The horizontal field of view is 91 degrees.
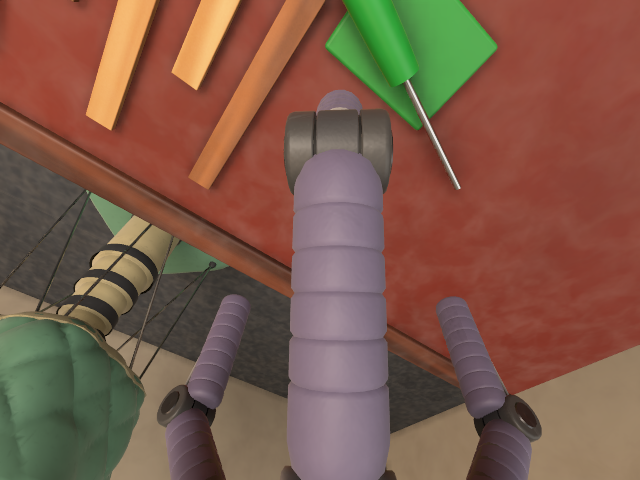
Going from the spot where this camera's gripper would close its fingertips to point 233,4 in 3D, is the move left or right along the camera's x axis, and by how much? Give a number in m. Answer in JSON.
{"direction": "left", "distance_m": 0.086}

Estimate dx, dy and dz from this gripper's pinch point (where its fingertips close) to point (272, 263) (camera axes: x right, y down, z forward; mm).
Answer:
(-79, 28, 334)

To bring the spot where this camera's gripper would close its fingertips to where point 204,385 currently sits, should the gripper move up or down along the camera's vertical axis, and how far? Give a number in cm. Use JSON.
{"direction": "down", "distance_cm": 4.6}

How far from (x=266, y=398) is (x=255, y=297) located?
37.32 inches

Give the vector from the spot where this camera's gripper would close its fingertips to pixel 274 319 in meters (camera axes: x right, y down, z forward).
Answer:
(-0.254, 0.421, 1.568)

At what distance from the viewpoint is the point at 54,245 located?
56.92 inches

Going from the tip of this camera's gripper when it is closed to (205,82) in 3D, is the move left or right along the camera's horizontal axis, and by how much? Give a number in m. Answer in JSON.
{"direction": "left", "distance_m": 0.128}

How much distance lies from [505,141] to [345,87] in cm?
18.8

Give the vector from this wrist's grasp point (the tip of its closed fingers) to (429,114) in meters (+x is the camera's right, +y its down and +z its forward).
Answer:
(0.106, -0.138, 0.197)

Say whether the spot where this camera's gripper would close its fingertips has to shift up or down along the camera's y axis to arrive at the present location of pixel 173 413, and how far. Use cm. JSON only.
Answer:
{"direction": "down", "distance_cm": 5.2}

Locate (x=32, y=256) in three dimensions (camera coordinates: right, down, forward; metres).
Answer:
(-1.360, 0.078, 1.495)

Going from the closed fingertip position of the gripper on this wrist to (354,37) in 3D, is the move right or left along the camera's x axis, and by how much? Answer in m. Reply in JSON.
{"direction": "right", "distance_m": 0.023}

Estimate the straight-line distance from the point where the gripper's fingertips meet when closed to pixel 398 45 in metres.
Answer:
0.226

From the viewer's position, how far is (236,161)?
380 millimetres

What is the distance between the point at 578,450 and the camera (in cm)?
156.7

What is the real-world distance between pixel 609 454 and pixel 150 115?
221.9 centimetres

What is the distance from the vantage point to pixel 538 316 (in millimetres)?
525

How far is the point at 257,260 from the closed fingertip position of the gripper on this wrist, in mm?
346

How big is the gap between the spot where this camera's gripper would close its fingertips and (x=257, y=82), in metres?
0.259

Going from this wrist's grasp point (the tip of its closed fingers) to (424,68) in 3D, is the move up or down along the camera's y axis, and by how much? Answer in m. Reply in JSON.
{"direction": "up", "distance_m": 0.172}
